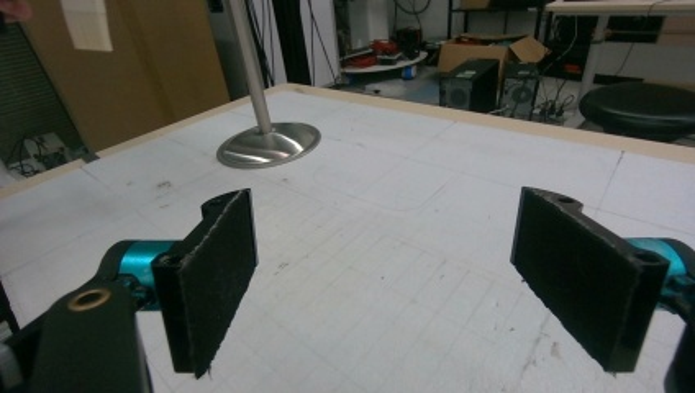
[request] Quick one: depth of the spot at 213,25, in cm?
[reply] ~227.3 centimeters
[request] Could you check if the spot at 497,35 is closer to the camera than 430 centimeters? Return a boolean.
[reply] true
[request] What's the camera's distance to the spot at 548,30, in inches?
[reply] ~104.2 inches
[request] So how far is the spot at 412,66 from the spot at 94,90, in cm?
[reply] ~240.1 centimeters
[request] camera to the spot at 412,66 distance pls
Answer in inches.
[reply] ~123.5 inches
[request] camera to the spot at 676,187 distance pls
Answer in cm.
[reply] ~32.8 centimeters
